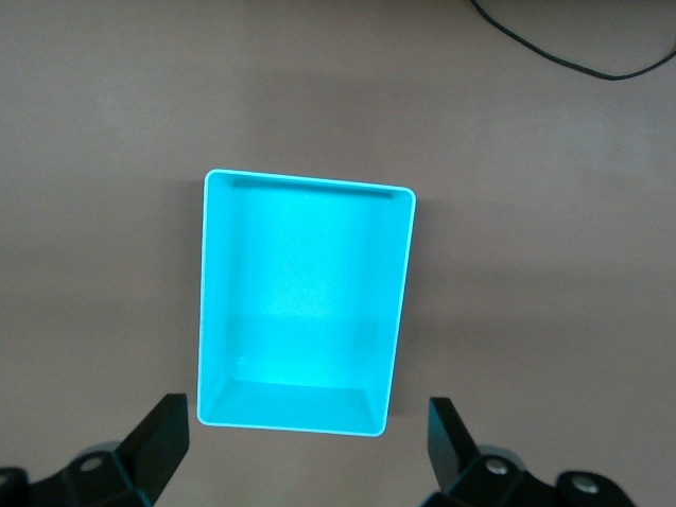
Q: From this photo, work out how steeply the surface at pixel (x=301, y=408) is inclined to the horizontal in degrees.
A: 87
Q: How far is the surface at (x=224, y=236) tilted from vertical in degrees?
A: 4
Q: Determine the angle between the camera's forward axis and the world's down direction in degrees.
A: 10
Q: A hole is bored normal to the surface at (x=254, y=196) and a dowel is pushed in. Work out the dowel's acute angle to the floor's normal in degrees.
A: 1
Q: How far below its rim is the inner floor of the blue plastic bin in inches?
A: 4.1
